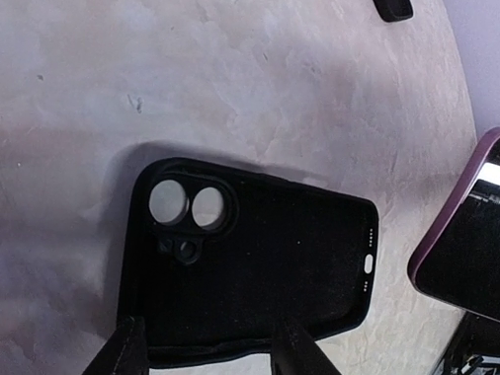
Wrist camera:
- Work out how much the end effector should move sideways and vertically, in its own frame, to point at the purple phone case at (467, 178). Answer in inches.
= right 3.5; up 1.5
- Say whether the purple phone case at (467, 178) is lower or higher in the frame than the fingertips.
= higher
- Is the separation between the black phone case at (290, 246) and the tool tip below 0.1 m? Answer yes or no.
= yes
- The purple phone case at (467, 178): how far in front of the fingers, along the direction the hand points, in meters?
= 0.021
